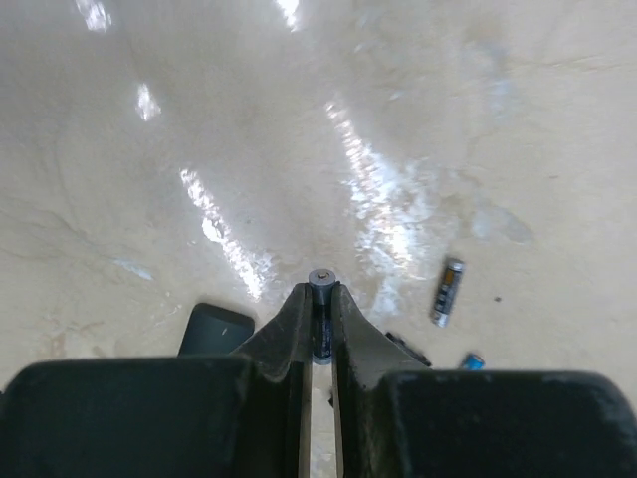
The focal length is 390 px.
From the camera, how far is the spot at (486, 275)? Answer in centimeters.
24.1 centimeters
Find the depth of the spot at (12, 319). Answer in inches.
8.9 inches
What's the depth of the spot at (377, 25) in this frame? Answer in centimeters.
19.5 centimeters
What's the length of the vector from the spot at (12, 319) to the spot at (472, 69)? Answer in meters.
0.295 meters
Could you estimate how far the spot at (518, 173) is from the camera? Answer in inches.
8.8 inches
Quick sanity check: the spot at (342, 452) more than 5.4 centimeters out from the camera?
Yep
